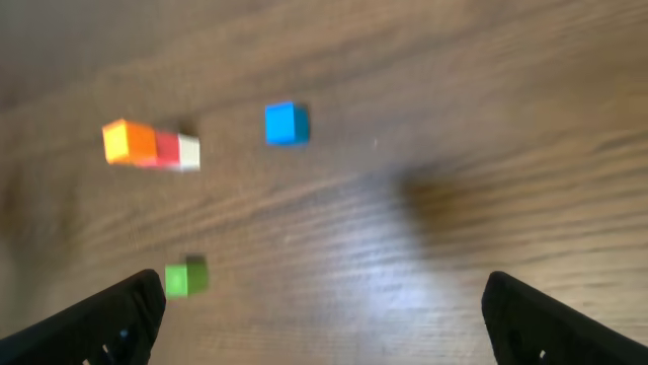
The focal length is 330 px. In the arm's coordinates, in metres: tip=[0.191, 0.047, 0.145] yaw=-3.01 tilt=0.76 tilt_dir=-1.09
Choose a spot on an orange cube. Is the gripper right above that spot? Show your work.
Orange cube: pixel (129, 137)
Spot straight below the gripper: (410, 246)
Offset right in the picture ≈ -0.206 m
Offset up in the picture ≈ 0.085 m
Picture right, in the arm's axes = (cos(yaw), sin(yaw)) = (cos(-3.01), sin(-3.01)) = (-0.991, -0.131)
Picture up, in the arm's axes = (-sin(yaw), cos(yaw)) = (0.131, -0.991)
Move = offset right × picture right + offset up × picture up = -0.206 × (-0.991, -0.131) + 0.085 × (0.131, -0.991) = (0.215, -0.057) m
New position = tip + move = (0.191, 0.047) + (0.215, -0.057) = (0.406, -0.010) m
Distance to move = √(0.215² + (-0.057)²) = 0.222 m
Lined up (within 0.02 m)? 0.222 ≥ 0.02, so no
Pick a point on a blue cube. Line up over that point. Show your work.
Blue cube: pixel (287, 116)
Spot straight below the gripper: (410, 246)
Offset right in the picture ≈ -0.090 m
Offset up in the picture ≈ 0.103 m
Picture right, in the arm's axes = (cos(yaw), sin(yaw)) = (cos(-3.01), sin(-3.01)) = (-0.991, -0.131)
Picture up, in the arm's axes = (-sin(yaw), cos(yaw)) = (0.131, -0.991)
Move = offset right × picture right + offset up × picture up = -0.090 × (-0.991, -0.131) + 0.103 × (0.131, -0.991) = (0.103, -0.090) m
New position = tip + move = (0.191, 0.047) + (0.103, -0.090) = (0.294, -0.043) m
Distance to move = √(0.103² + (-0.090)²) = 0.137 m
Lined up already (within 0.02 m)? 0.137 ≥ 0.02, so no
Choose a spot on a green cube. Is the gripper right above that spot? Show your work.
Green cube: pixel (185, 280)
Spot straight below the gripper: (410, 246)
Offset right in the picture ≈ -0.194 m
Offset up in the picture ≈ -0.035 m
Picture right, in the arm's axes = (cos(yaw), sin(yaw)) = (cos(-3.01), sin(-3.01)) = (-0.991, -0.131)
Picture up, in the arm's axes = (-sin(yaw), cos(yaw)) = (0.131, -0.991)
Move = offset right × picture right + offset up × picture up = -0.194 × (-0.991, -0.131) + (-0.035) × (0.131, -0.991) = (0.188, 0.060) m
New position = tip + move = (0.191, 0.047) + (0.188, 0.060) = (0.379, 0.107) m
Distance to move = √(0.188² + 0.060²) = 0.197 m
Lined up (within 0.02 m)? 0.197 ≥ 0.02, so no
